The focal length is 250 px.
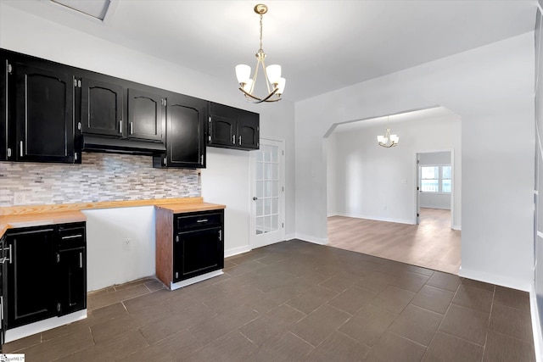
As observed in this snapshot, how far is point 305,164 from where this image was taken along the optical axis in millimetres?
5168

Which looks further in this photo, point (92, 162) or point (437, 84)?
point (437, 84)

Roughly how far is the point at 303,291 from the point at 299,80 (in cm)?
321

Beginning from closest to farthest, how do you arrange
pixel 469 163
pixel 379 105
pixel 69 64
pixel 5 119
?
pixel 5 119, pixel 69 64, pixel 469 163, pixel 379 105

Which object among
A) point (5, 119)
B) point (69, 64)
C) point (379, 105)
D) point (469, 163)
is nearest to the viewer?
point (5, 119)

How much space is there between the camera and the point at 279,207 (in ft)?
16.6

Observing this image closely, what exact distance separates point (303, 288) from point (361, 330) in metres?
0.89

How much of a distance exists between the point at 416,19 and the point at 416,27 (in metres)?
0.15

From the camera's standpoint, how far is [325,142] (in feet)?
16.2

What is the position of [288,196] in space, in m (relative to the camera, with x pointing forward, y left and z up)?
(5.19, -0.35, -0.32)

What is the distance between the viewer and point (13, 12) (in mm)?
2381

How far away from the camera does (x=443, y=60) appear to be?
337 cm

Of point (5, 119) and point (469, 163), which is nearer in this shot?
point (5, 119)

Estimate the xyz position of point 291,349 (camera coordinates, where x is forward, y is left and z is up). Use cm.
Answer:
(188, -15, -129)

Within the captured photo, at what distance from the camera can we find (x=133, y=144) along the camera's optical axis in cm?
283

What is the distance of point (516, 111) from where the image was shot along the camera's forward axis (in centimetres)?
289

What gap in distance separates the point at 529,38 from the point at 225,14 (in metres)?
3.39

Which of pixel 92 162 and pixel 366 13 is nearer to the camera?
pixel 366 13

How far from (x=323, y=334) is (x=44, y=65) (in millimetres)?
3511

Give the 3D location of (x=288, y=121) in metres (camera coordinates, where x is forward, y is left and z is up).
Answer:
(5.16, -0.35, 1.24)

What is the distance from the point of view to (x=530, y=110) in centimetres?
280

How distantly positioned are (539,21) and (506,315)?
274 centimetres

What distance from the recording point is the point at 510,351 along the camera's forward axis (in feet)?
6.13
